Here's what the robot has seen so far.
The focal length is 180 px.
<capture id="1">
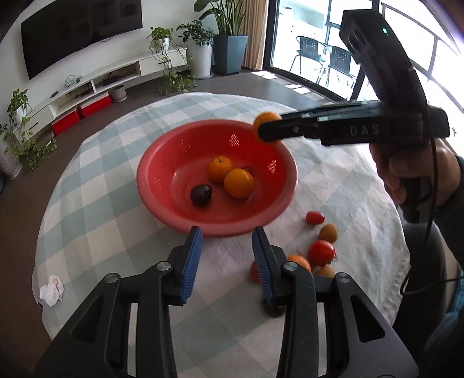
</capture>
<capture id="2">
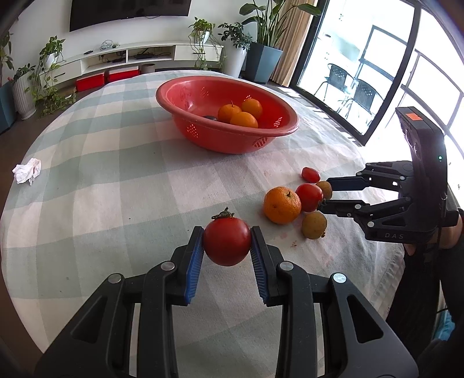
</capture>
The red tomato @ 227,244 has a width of 0.03 m.
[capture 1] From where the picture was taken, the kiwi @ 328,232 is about 0.19 m away.
